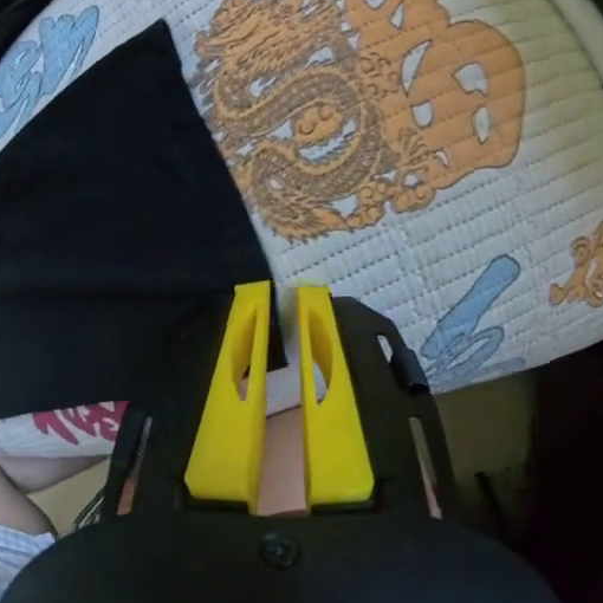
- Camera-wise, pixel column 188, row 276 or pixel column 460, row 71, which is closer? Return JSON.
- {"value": "pixel column 460, row 71"}
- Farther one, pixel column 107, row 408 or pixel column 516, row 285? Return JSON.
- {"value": "pixel column 107, row 408"}
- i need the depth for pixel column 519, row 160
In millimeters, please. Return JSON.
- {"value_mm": 148}
